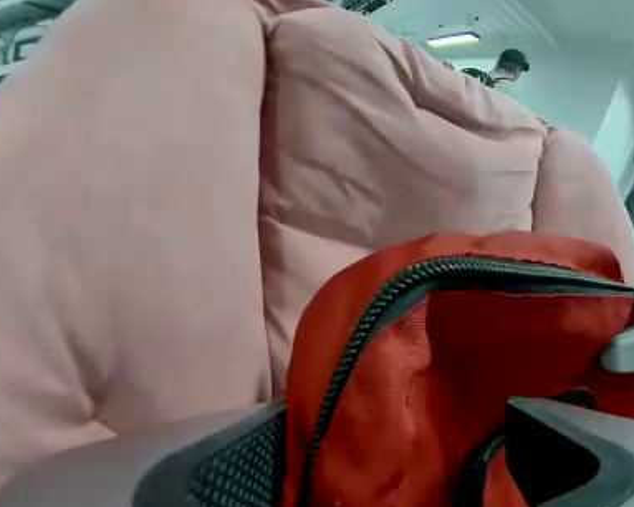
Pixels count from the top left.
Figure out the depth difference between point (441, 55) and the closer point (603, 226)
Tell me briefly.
by 315.0 centimetres
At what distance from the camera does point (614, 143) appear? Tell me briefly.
Close to 160.9 centimetres.
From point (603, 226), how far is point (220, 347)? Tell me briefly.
That's roughly 45.5 centimetres.
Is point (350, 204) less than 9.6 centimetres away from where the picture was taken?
no
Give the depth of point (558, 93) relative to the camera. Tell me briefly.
Close to 185.7 centimetres.
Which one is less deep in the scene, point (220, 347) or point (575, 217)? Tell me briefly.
That's point (220, 347).
